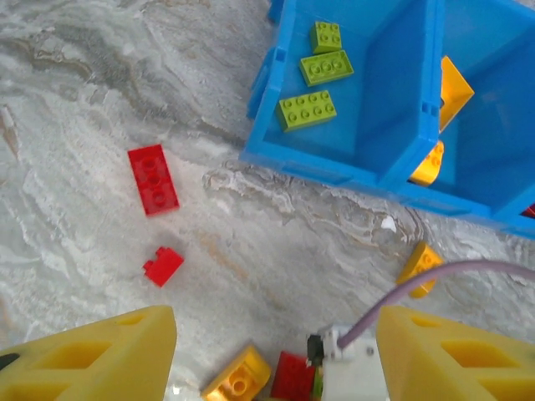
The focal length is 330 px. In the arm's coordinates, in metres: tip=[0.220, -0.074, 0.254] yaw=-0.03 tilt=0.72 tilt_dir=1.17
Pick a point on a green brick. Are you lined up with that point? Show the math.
Green brick: at (322, 68)
Spot straight below the gripper: (200, 288)
Error right in the picture ≈ 0.129 m
Error up in the picture ≈ 0.255 m
Picture right, in the arm's axes = (cos(yaw), sin(yaw)) = (cos(-0.03), sin(-0.03)) = (1.000, -0.030)
Picture up, in the arm's axes = (-sin(yaw), cos(yaw)) = (0.030, 1.000)
Move = error right × picture right + error up × picture up = 0.129 × (1.000, -0.030) + 0.255 × (0.030, 1.000) = (0.137, 0.251) m
Target = tip + move = (0.220, -0.074) + (0.137, 0.251) = (0.357, 0.177) m
Length of the move = √(0.137² + 0.251²) = 0.286 m
Lined up (within 0.02 m)? 0.286 ≥ 0.02, so no
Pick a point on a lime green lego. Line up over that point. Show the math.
Lime green lego: at (305, 110)
Spot straight below the gripper: (200, 288)
Error right in the picture ≈ 0.102 m
Error up in the picture ≈ 0.191 m
Picture right, in the arm's axes = (cos(yaw), sin(yaw)) = (cos(-0.03), sin(-0.03)) = (1.000, -0.030)
Picture up, in the arm's axes = (-sin(yaw), cos(yaw)) = (0.030, 1.000)
Move = error right × picture right + error up × picture up = 0.102 × (1.000, -0.030) + 0.191 × (0.030, 1.000) = (0.108, 0.188) m
Target = tip + move = (0.220, -0.074) + (0.108, 0.188) = (0.328, 0.114) m
Length of the move = √(0.108² + 0.188²) = 0.217 m
Lined up before the move (within 0.02 m)? 0.217 ≥ 0.02, so no
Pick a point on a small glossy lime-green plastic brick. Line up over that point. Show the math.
Small glossy lime-green plastic brick: at (326, 38)
Spot straight below the gripper: (200, 288)
Error right in the picture ≈ 0.131 m
Error up in the picture ≈ 0.291 m
Picture right, in the arm's axes = (cos(yaw), sin(yaw)) = (cos(-0.03), sin(-0.03)) = (1.000, -0.030)
Picture up, in the arm's axes = (-sin(yaw), cos(yaw)) = (0.030, 1.000)
Move = error right × picture right + error up × picture up = 0.131 × (1.000, -0.030) + 0.291 × (0.030, 1.000) = (0.140, 0.287) m
Target = tip + move = (0.220, -0.074) + (0.140, 0.287) = (0.360, 0.213) m
Length of the move = √(0.140² + 0.287²) = 0.319 m
Lined up before the move (within 0.02 m)? 0.319 ≥ 0.02, so no
